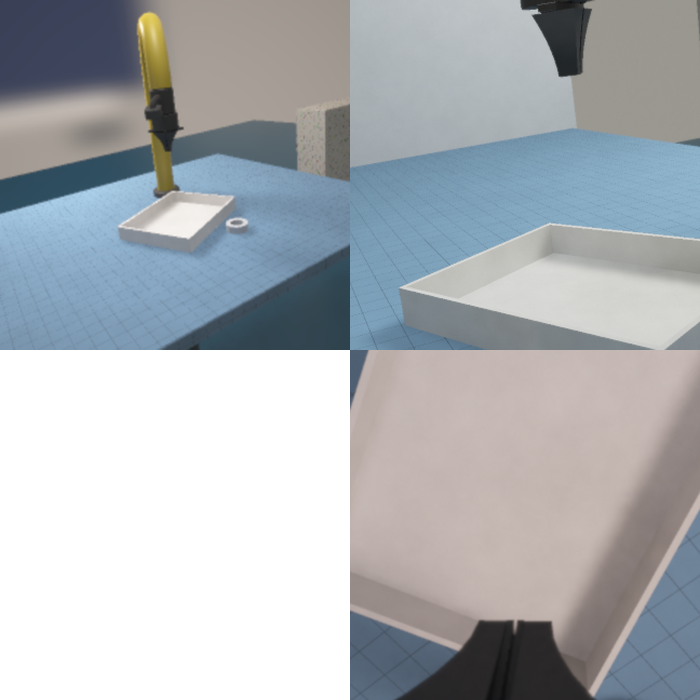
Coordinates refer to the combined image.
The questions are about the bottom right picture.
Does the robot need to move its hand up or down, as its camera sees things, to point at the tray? up
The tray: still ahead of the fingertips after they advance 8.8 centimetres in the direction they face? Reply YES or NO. YES
